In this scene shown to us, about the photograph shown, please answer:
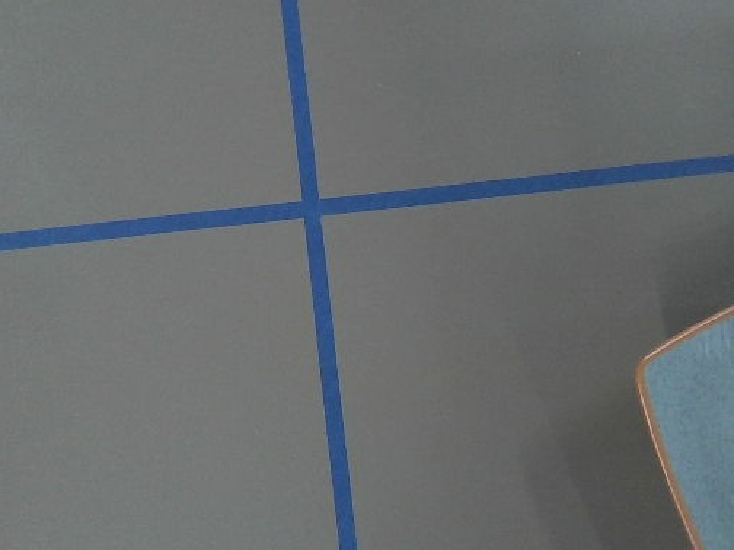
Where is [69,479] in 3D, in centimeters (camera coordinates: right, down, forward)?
(-16.8, 11.6, 38.1)

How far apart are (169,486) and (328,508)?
0.09 meters

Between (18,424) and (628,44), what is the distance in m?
0.42

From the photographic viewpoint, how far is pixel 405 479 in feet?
1.26

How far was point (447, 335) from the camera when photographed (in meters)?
0.39

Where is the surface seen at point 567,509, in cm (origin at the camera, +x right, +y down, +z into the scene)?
(11.4, 13.4, 38.3)

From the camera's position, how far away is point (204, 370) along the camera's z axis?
15.24 inches

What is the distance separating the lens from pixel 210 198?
1.296 feet

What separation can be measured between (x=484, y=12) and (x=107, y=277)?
272 millimetres

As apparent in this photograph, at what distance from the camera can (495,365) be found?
390 mm

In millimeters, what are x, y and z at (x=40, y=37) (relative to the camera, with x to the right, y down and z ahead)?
(-193, -141, 402)

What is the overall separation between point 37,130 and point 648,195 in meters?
0.36

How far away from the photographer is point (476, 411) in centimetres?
38.7

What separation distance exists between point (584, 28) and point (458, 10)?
0.252ft

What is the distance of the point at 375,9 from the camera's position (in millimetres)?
406

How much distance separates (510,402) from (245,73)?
9.73 inches

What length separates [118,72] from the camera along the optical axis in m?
0.40

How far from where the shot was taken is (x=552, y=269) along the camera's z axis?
0.40m
